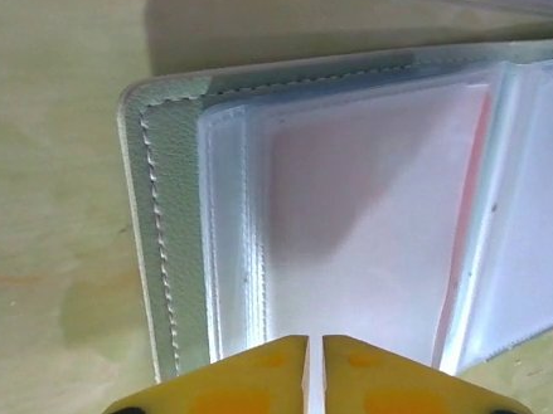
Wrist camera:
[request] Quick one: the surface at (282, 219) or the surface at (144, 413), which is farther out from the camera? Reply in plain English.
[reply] The farther one is the surface at (282, 219).
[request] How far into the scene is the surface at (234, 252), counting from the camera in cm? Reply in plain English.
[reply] 9.7cm from the camera.
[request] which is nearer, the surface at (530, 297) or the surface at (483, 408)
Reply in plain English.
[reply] It's the surface at (483, 408).
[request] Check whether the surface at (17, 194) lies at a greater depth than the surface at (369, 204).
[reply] no
